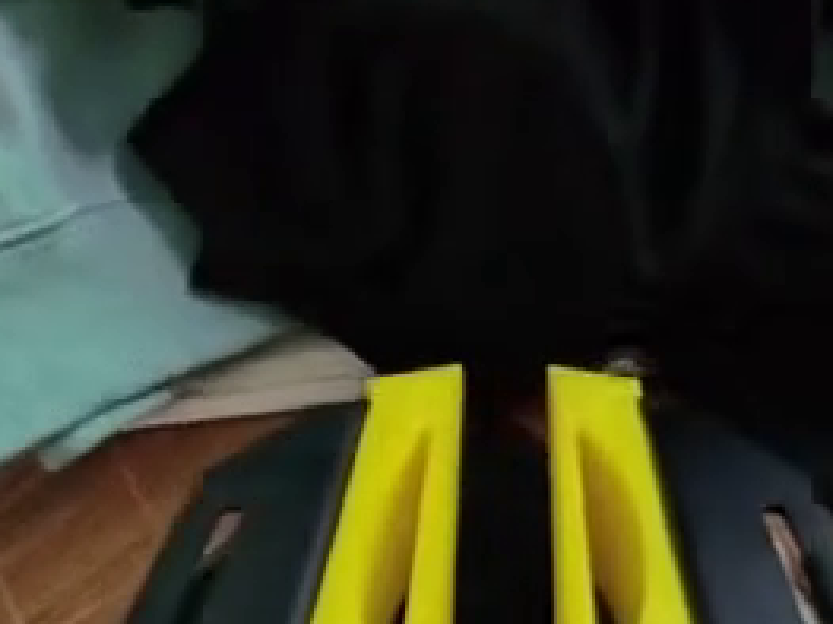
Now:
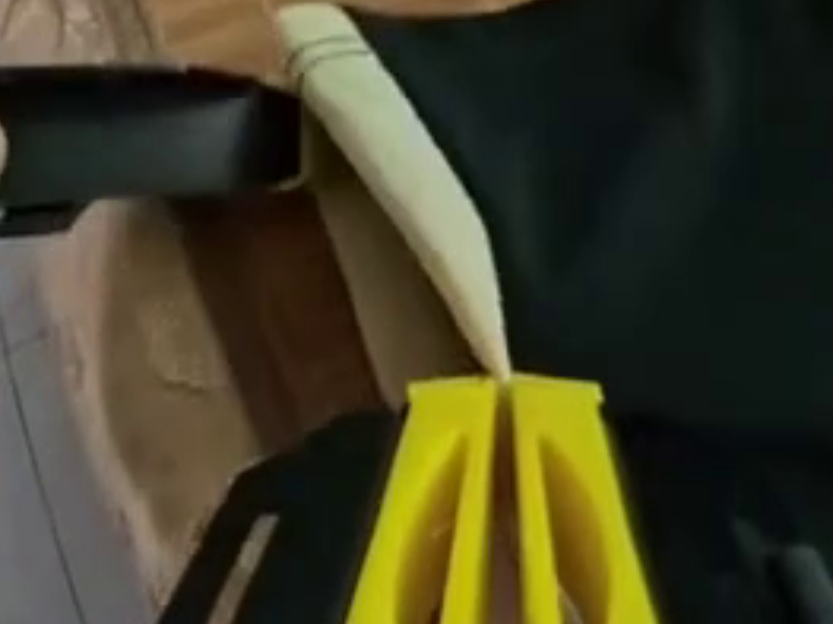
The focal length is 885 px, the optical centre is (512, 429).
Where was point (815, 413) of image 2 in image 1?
out of view
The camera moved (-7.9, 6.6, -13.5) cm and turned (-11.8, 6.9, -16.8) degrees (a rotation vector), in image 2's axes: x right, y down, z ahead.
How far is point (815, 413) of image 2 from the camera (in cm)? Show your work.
In image 1: out of view, so can't triangulate
Depth by eye ≈ 24.7 cm
